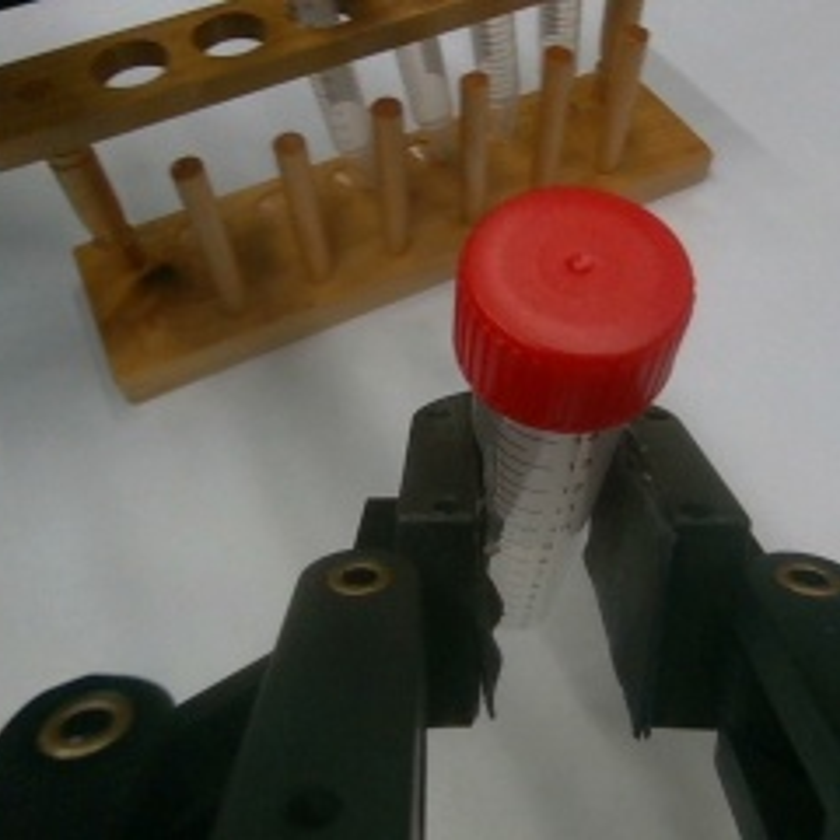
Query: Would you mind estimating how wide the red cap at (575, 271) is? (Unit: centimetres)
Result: 1.8 cm
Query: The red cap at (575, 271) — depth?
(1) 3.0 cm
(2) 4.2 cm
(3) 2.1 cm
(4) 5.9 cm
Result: 4
